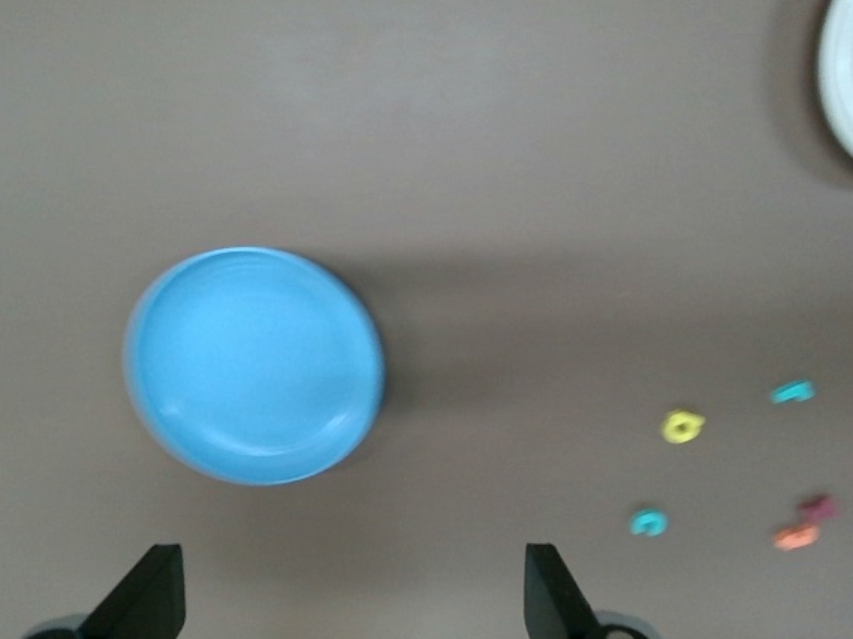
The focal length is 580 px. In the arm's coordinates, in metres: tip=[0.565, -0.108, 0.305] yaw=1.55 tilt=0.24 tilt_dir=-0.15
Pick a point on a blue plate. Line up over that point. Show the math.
Blue plate: pixel (256, 359)
Where the gripper would land: (390, 290)
Offset right in the image ~ -0.111 m
Offset up in the image ~ -0.055 m
Image right, in the arm's axes = (cos(yaw), sin(yaw)) = (cos(1.55), sin(1.55)) = (0.021, 1.000)
Image up, in the arm's axes = (-sin(yaw), cos(yaw)) = (-1.000, 0.021)
Move = offset right * image right + offset up * image up = -0.111 * (0.021, 1.000) + (-0.055) * (-1.000, 0.021) = (0.053, -0.112) m
Target = tip + move = (0.565, -0.108) + (0.053, -0.112) = (0.618, -0.220) m
Distance to move = sqrt(0.053**2 + (-0.112)**2) = 0.124 m
Lined up before moving (within 0.02 m)? 0.124 >= 0.02, so no
